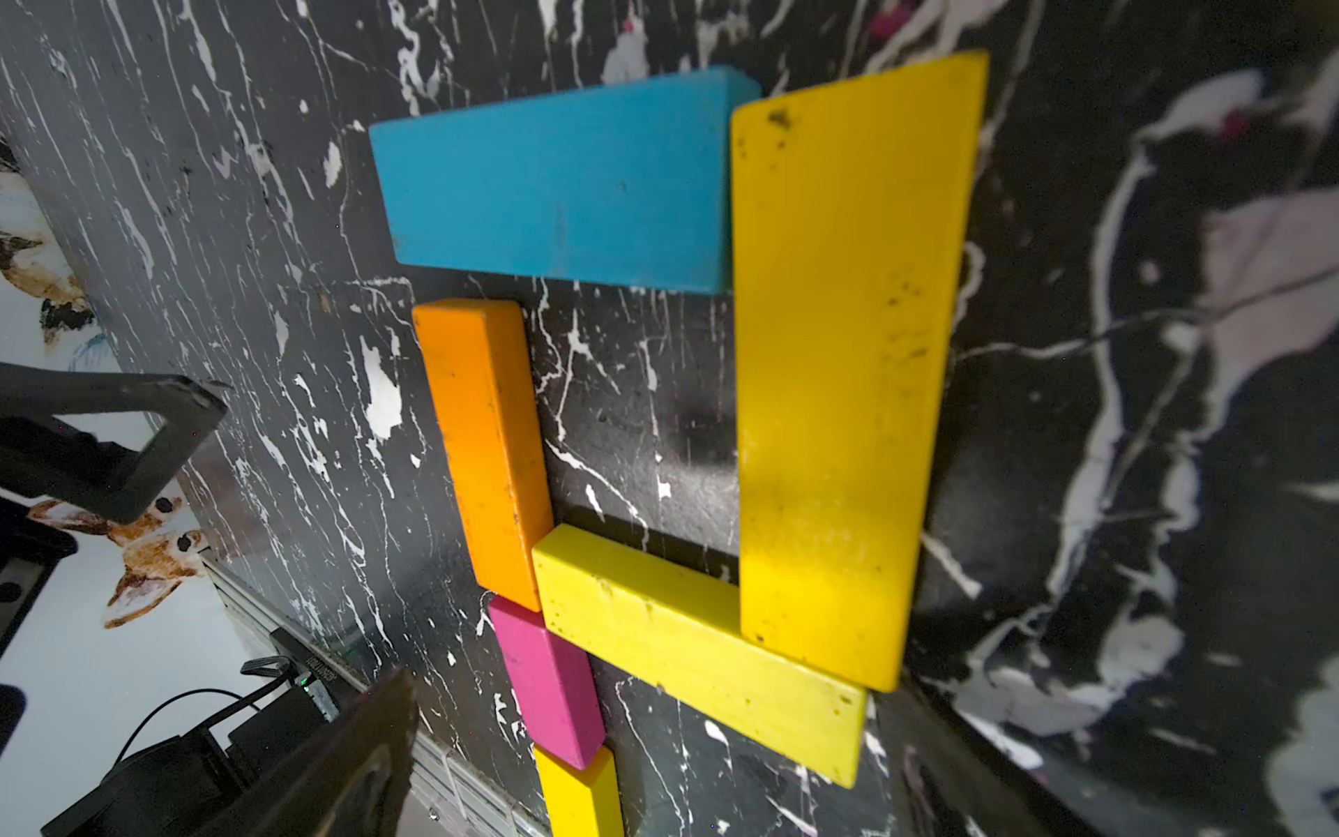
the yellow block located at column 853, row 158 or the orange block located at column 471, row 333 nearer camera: yellow block
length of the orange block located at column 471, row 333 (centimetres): 9
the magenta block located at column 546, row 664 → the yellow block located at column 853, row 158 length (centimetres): 15
